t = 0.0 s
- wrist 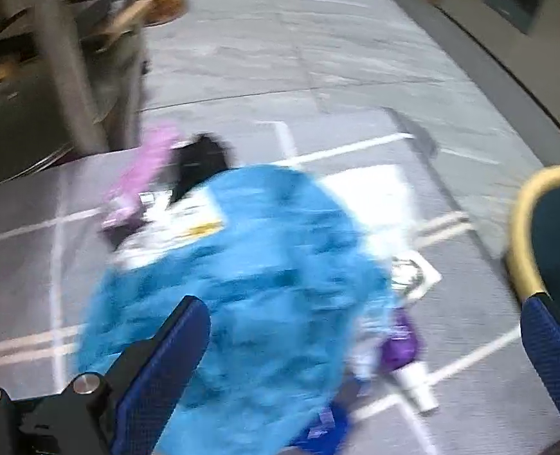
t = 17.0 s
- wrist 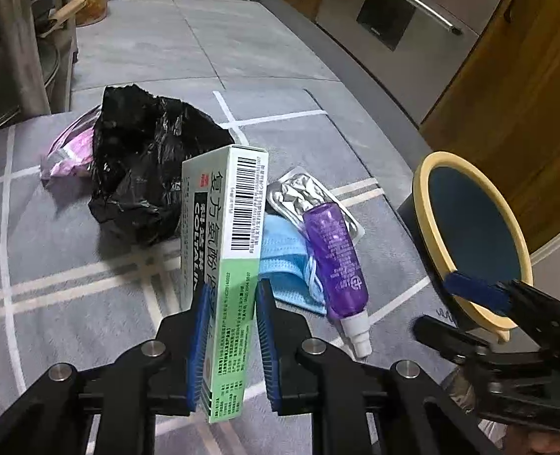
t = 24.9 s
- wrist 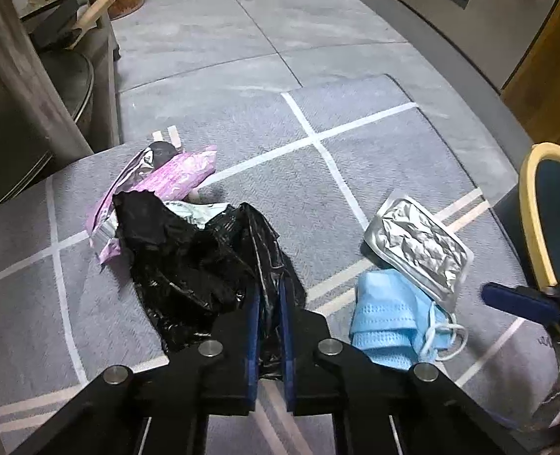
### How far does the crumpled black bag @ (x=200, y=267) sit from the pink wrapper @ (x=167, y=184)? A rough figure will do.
Roughly 8 cm in a straight line.

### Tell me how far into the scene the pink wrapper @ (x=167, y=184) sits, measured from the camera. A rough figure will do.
It's about 19 cm away.

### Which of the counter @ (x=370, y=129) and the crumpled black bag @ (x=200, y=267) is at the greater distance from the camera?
It would be the counter.

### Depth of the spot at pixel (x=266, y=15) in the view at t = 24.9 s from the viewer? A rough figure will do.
Estimated at 74 cm.

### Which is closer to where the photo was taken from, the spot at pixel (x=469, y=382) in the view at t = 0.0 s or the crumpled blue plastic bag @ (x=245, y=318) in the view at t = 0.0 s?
The crumpled blue plastic bag @ (x=245, y=318) in the view at t = 0.0 s, it seems.

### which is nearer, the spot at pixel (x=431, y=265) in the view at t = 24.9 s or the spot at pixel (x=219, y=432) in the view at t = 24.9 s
The nearer one is the spot at pixel (x=219, y=432) in the view at t = 24.9 s.

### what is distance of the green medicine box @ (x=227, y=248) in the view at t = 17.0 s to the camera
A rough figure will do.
The depth is 11 cm.

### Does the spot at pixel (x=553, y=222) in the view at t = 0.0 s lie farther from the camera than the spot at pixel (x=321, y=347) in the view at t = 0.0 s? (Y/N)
Y.

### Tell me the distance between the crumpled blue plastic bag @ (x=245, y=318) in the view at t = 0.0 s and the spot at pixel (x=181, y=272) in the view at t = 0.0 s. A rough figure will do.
It comes to 4 cm.

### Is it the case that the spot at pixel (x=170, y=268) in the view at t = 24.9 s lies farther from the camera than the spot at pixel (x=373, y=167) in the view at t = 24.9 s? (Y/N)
N.

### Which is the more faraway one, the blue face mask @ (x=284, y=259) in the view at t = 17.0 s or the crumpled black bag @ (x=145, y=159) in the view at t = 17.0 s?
The blue face mask lies farther out.

